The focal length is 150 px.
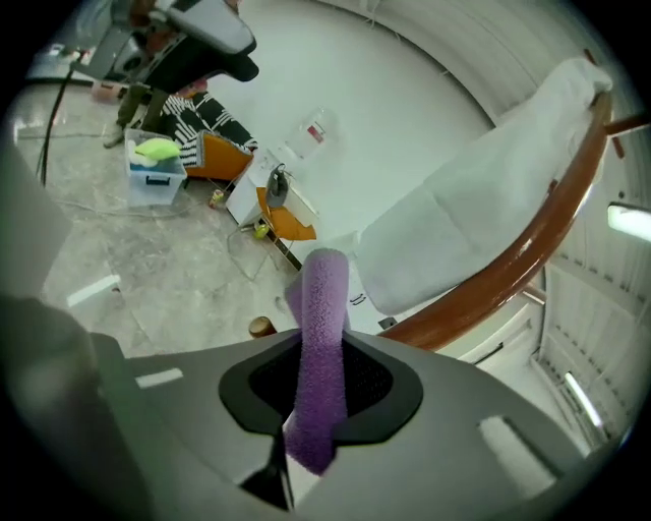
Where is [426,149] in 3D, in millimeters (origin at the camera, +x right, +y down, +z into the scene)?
(922, -971, 1090)

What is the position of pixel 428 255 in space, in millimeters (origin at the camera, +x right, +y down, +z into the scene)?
(74, 1, 99)

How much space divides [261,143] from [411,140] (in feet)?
4.795

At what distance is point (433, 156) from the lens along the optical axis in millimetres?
1096

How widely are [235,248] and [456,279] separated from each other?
1.407m

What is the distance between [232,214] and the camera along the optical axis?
4.513ft

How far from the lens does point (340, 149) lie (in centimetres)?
123.5

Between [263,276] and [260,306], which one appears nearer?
[260,306]

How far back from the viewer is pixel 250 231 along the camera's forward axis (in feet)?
4.846

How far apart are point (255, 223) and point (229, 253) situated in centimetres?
53.9

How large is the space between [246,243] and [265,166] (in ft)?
2.354

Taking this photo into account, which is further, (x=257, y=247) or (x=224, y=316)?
(x=257, y=247)

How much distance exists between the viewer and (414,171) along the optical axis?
118.3cm

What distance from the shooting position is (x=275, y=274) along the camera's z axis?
1.400 metres

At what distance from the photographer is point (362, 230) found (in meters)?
1.440

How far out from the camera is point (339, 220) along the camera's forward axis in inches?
57.02

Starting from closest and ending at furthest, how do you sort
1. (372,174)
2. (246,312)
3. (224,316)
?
(224,316) < (246,312) < (372,174)
